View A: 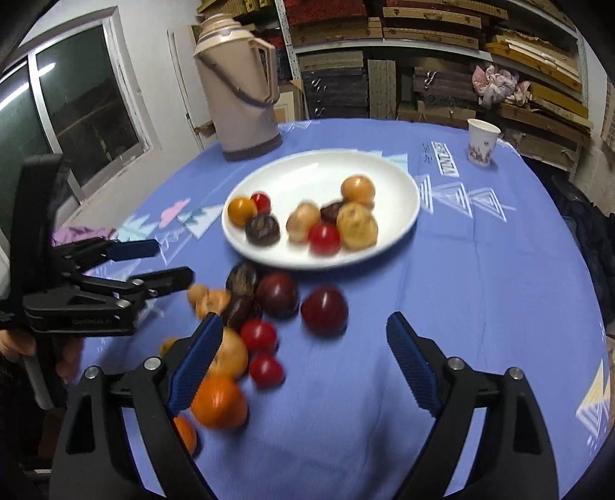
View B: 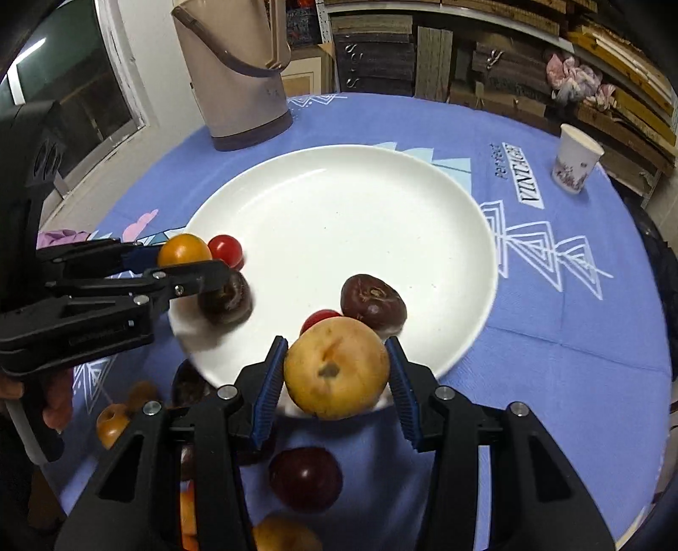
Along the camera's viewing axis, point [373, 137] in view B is 34 cm out.
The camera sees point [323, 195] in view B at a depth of 26 cm.
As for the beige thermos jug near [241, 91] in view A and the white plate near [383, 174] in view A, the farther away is the beige thermos jug.
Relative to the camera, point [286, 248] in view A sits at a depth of 27 cm.
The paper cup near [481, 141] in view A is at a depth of 32 cm.
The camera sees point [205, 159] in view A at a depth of 59 cm.
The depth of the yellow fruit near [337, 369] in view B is 10 cm.
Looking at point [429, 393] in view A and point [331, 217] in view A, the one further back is point [331, 217] in view A.
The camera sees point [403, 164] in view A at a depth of 38 cm.
